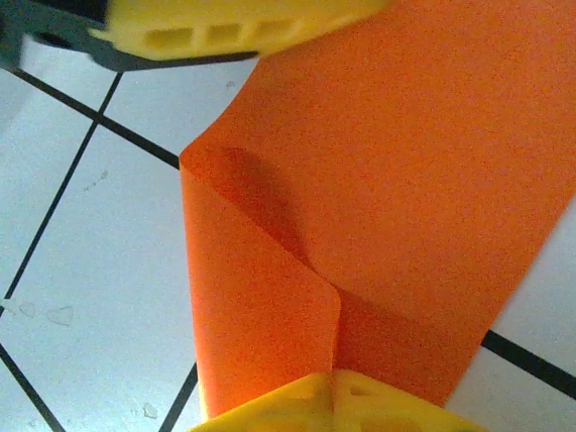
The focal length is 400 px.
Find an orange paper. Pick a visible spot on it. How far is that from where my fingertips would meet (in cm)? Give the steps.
Where the fingertips would meet: at (331, 393), depth ~ 9.3 cm
Orange paper: at (381, 184), depth ~ 10.0 cm
Forward = object depth - fingertip depth = 10.0 - 9.3 = 0.7 cm
Right of the fingertips ~ 1.3 cm
Down from the fingertips ~ -5.0 cm
Straight-line distance = sqrt(forward**2 + right**2 + down**2) = sqrt(0.7**2 + 1.3**2 + (-5.0)**2) = 5.2 cm
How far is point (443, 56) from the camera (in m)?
0.099
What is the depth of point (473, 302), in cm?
8.7
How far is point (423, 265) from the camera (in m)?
0.092
